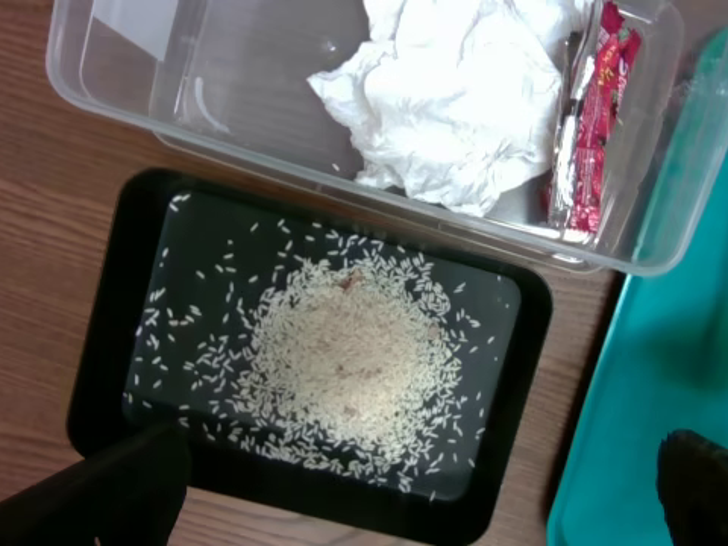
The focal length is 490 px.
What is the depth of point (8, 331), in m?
0.332
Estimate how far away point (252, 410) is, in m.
0.339
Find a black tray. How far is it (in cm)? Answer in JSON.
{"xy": [199, 228], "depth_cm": 32.9}
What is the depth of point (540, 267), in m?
0.342
